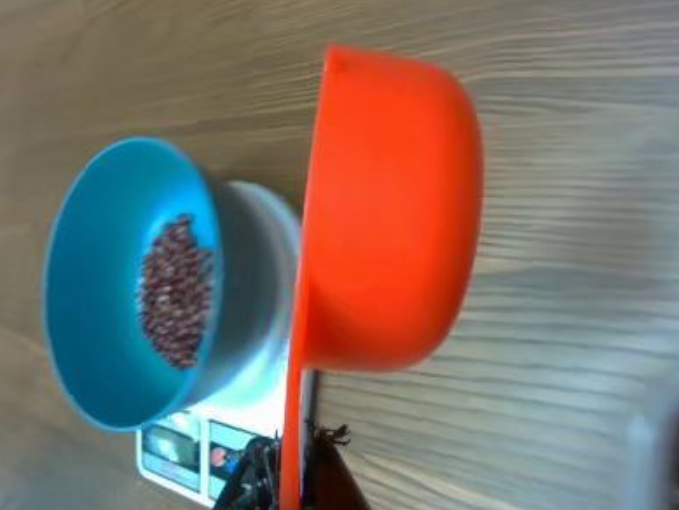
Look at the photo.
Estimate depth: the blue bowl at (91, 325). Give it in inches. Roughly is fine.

The blue bowl at (91, 325) is at a depth of 15 in.

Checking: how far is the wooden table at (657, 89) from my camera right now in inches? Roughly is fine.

The photo places the wooden table at (657, 89) at a depth of 11 in.

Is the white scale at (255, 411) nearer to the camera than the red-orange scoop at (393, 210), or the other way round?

Of the red-orange scoop at (393, 210) and the white scale at (255, 411), the lower depth value goes to the red-orange scoop.

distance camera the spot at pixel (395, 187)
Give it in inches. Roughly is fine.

In this image, the depth of the spot at pixel (395, 187) is roughly 3 in.

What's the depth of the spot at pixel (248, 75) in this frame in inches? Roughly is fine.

The spot at pixel (248, 75) has a depth from the camera of 16 in.

